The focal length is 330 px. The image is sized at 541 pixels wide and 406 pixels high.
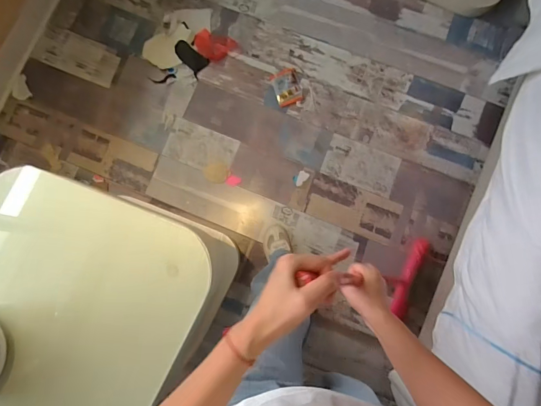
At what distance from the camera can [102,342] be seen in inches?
30.51

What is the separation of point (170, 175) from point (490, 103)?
125.1 centimetres

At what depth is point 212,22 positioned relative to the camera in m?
1.322

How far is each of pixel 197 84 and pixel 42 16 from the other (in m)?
0.623

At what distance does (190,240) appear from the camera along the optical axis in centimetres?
74.7

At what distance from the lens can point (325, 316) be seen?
1.241 meters

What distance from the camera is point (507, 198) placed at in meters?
0.887

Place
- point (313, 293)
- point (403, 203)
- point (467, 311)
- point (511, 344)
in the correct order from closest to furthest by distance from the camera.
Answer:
point (313, 293), point (511, 344), point (467, 311), point (403, 203)

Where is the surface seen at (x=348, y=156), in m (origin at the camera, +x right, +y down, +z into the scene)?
(0.298, -0.178, 1.286)

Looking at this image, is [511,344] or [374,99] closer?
[511,344]

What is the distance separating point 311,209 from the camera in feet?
4.219

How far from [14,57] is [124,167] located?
55.2 cm

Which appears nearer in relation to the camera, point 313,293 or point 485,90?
point 313,293

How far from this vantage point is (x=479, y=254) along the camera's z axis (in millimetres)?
908

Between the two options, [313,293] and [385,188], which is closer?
[313,293]

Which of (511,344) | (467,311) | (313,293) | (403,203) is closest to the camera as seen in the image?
(313,293)

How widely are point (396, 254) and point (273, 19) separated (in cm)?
102.5

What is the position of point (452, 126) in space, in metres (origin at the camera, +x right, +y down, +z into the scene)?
(0.699, -0.293, 1.284)

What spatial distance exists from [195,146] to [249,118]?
0.238 metres

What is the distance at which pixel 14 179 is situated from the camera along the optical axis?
0.759 metres

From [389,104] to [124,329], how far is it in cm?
117.0

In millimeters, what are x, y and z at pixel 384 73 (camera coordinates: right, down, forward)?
(442, -502, 1302)

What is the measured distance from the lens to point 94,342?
2.548 ft
